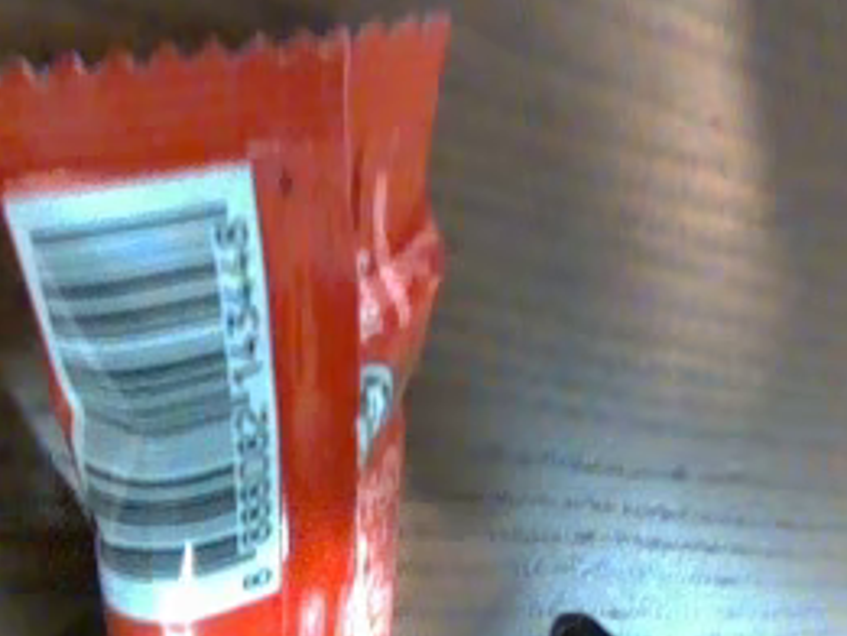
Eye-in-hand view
gripper aperture needed for the barcode, in centimetres? Answer: 1.4
